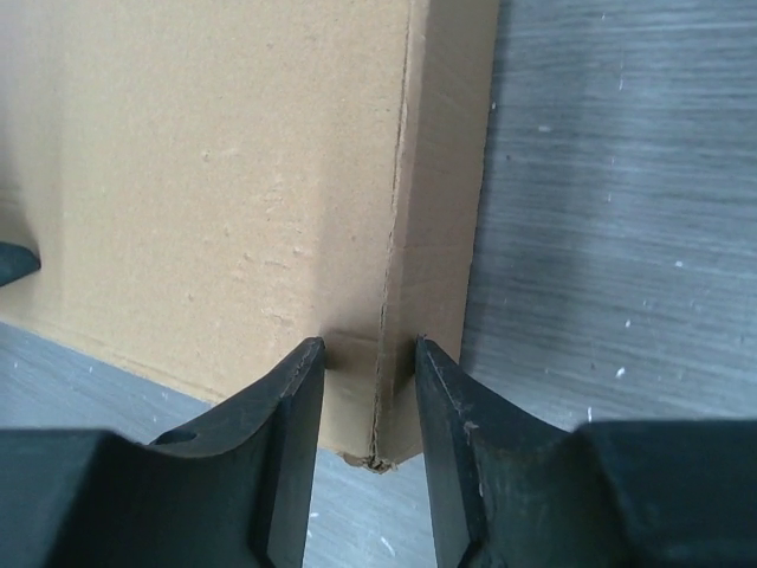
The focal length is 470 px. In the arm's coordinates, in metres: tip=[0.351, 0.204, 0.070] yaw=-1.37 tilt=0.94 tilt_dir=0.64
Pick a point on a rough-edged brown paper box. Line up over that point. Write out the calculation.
Rough-edged brown paper box: pixel (238, 178)
Spot straight below the gripper: (365, 345)
Offset right in the picture ≈ -0.048 m
Offset up in the picture ≈ 0.057 m
Picture right, in the arm's axes = (cos(yaw), sin(yaw)) = (cos(-1.37), sin(-1.37)) = (0.199, -0.980)
Picture up, in the arm's axes = (-sin(yaw), cos(yaw)) = (0.980, 0.199)
Move = offset right × picture right + offset up × picture up = -0.048 × (0.199, -0.980) + 0.057 × (0.980, 0.199) = (0.046, 0.058) m
New position = tip + move = (0.351, 0.204) + (0.046, 0.058) = (0.397, 0.262) m
Distance to move = √(0.046² + 0.058²) = 0.074 m
Lined up to begin with (within 0.02 m)? 0.074 ≥ 0.02, so no
